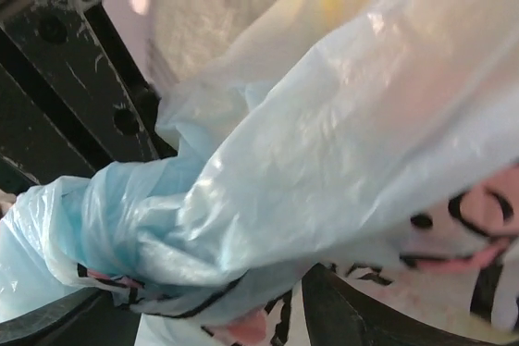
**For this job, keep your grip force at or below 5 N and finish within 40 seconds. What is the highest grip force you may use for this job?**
You may use a grip force of at most 5 N.

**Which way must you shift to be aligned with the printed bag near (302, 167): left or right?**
That's right.

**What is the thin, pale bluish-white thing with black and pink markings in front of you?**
It is a printed plastic bag.

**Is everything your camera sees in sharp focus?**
No, the picture is soft and some areas are blurry.

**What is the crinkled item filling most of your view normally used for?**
Carrying or holding items

